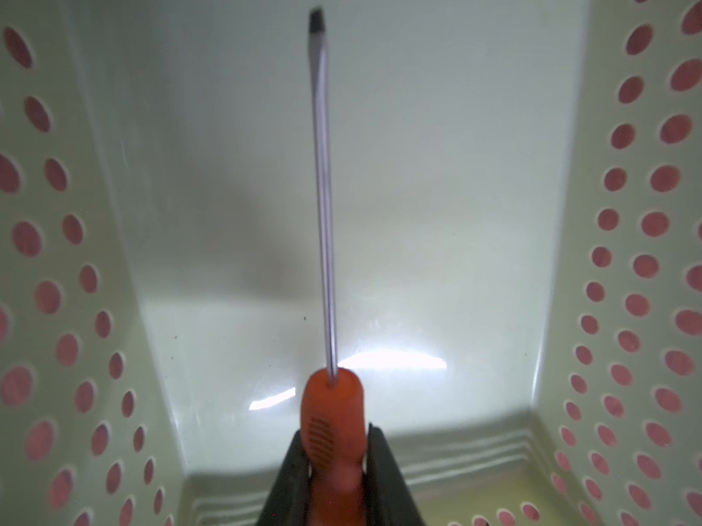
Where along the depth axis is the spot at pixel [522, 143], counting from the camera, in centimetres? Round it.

13 centimetres or so.

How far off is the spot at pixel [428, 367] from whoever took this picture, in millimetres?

The depth is 150 millimetres.

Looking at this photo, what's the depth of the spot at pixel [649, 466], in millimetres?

Roughly 127 millimetres from the viewpoint.

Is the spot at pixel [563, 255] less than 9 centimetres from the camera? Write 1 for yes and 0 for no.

0

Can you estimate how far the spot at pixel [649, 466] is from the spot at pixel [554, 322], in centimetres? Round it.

About 6 centimetres.

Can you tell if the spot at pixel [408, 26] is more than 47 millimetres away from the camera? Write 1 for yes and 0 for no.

1

